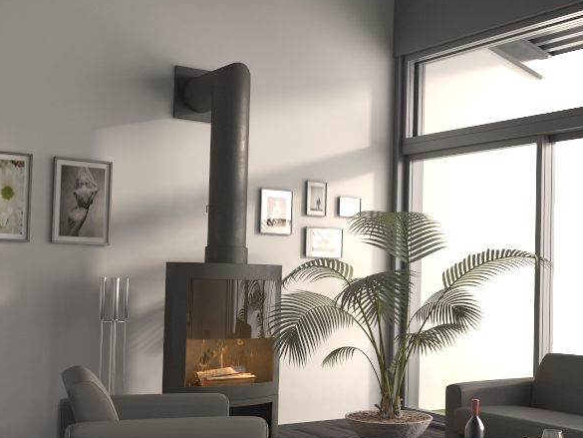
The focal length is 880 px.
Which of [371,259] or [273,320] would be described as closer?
[273,320]

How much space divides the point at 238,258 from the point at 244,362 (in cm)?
73

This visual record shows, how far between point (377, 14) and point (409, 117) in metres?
0.92

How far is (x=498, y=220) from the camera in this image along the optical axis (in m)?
8.24

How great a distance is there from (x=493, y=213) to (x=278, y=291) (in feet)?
9.38

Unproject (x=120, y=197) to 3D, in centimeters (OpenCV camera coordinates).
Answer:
(-119, -15, 633)

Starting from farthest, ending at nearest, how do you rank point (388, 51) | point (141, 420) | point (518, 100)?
point (518, 100)
point (388, 51)
point (141, 420)

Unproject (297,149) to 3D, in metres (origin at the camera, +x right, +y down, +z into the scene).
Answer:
(0.05, -0.56, 7.10)

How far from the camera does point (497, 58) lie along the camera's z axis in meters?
8.31

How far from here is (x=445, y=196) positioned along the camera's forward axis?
7.91 m

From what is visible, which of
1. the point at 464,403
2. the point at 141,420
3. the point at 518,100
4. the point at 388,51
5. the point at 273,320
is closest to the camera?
the point at 141,420

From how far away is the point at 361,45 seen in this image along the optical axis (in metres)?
7.48

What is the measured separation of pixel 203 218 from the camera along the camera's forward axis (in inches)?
262

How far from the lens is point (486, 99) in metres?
8.22

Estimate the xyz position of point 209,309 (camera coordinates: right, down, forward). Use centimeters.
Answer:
(-53, 60, 587)

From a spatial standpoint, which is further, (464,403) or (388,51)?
(388,51)

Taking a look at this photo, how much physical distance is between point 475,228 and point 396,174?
108cm

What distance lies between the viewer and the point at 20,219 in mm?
5958

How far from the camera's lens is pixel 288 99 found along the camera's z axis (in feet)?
23.2

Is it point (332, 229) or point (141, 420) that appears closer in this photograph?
point (141, 420)

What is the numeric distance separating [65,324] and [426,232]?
2.55m

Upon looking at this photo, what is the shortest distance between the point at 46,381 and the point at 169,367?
849 mm

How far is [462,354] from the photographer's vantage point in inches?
313
